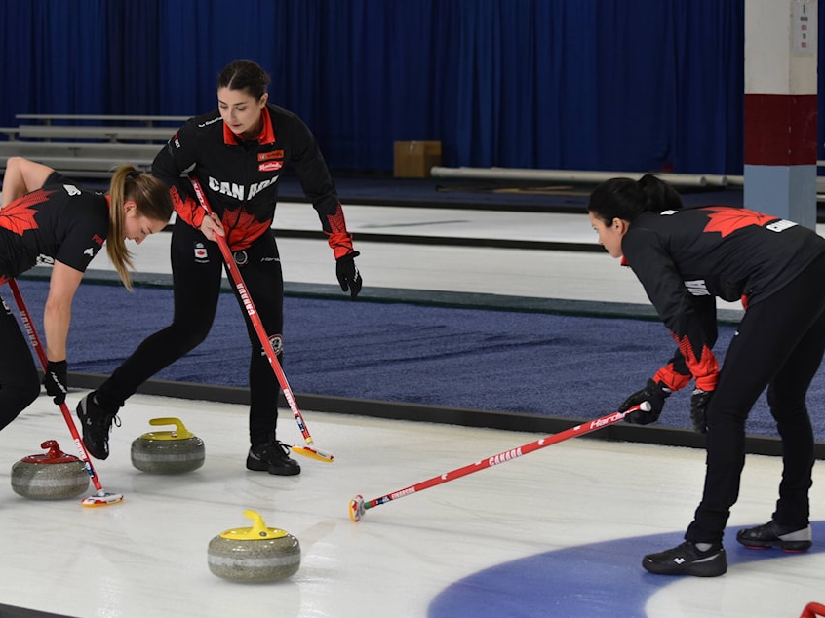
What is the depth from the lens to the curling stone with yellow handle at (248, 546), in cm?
650.4
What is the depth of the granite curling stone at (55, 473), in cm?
807.8
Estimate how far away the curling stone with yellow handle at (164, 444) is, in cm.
871.9
